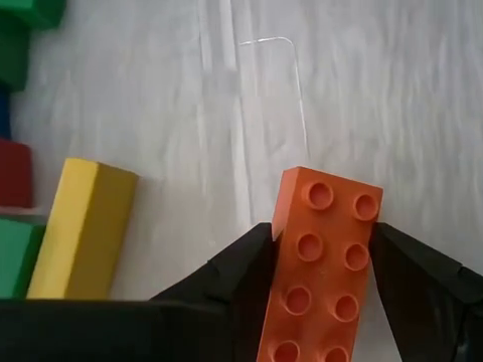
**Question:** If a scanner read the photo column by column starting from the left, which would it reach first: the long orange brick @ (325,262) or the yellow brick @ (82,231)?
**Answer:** The yellow brick.

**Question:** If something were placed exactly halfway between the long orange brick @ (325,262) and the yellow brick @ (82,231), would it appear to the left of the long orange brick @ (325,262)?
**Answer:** Yes.

